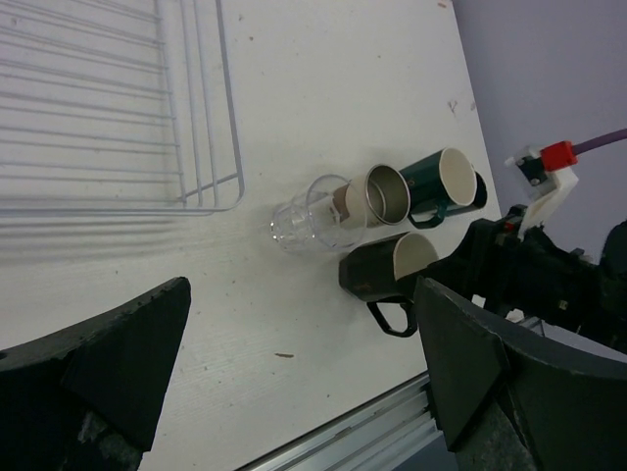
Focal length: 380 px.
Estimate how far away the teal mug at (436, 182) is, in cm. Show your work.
Actual span ≈ 8.2 cm
Endpoints: (424, 158), (451, 212)
Span in the image = √((451 - 424)² + (212 - 158)²) = 60 px
Depth = focal length · actual span / span in the image = 380 · 8.2 / 60 = 51.9 cm
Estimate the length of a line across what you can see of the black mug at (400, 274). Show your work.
Actual span ≈ 11.3 cm
Endpoints: (367, 306), (431, 245)
Span in the image = √((431 - 367)² + (306 - 245)²) = 88 px
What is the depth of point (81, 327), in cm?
9.6
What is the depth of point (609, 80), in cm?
67.7
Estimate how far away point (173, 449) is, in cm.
35.1
